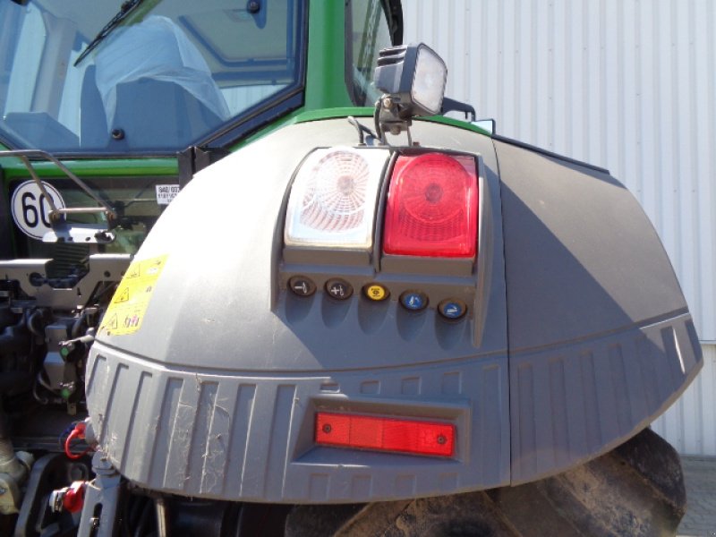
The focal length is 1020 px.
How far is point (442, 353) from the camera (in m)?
1.333
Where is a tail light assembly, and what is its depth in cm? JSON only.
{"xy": [385, 229], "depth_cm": 136.2}
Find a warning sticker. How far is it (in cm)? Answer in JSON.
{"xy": [132, 297], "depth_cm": 156.2}
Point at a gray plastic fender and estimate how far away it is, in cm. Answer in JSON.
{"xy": [306, 356], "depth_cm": 134.4}
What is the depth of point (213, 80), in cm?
233.9
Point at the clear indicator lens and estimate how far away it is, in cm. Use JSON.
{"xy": [335, 199], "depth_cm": 138.9}
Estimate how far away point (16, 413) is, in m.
2.309
